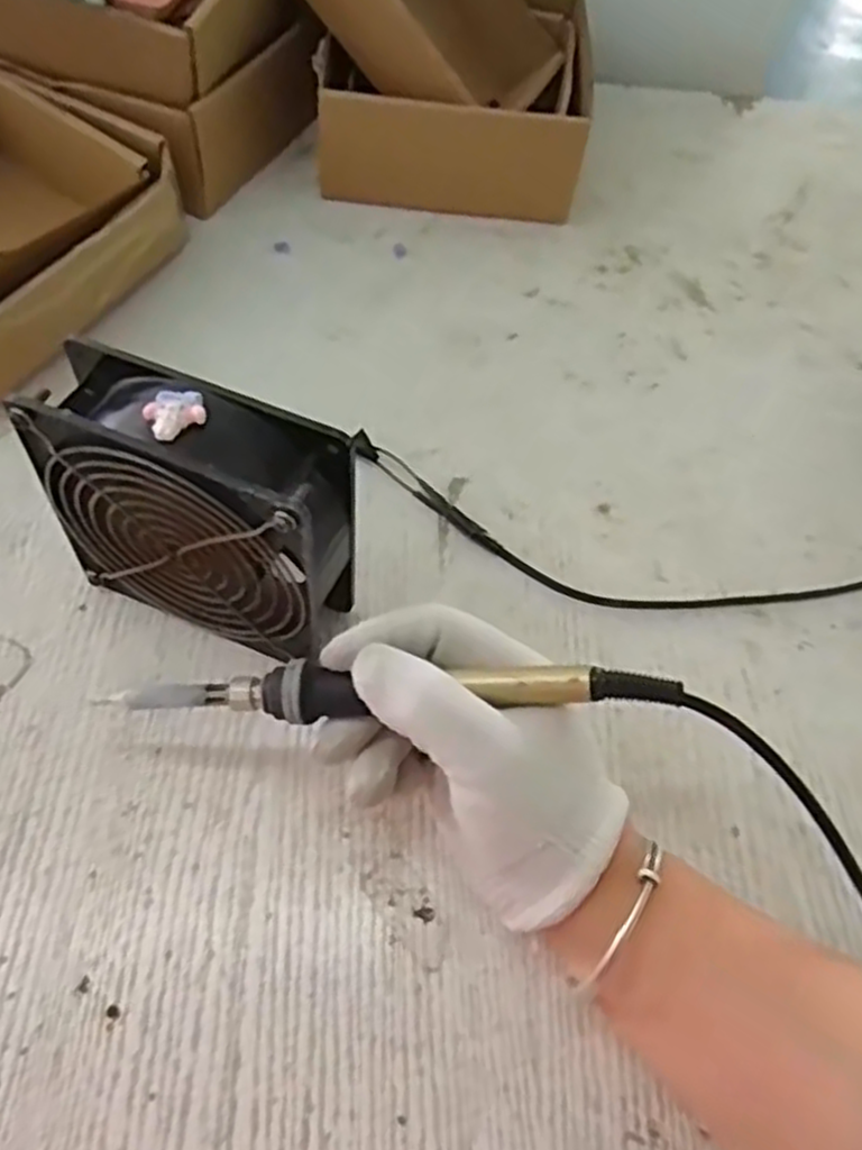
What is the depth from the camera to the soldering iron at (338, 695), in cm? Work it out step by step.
Opposite edges: (113, 695), (685, 691)
Real size across the view ≈ 20.6 cm
Apparent size = √((685 − 113)² + (695 − 691)²) = 572 px
Focal length ≈ 850 px
Distance from the camera = focal length × real size ÷ apparent size = 850 × 20.6 ÷ 572 = 30.6 cm
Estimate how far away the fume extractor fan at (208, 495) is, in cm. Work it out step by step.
Opposite edges: (9, 418), (355, 547)
Real size across the view ≈ 15.2 cm
Apparent size = √((355 − 9)² + (547 − 418)²) = 369 px
Distance from the camera = focal length × real size ÷ apparent size = 850 × 15.2 ÷ 369 = 35.0 cm
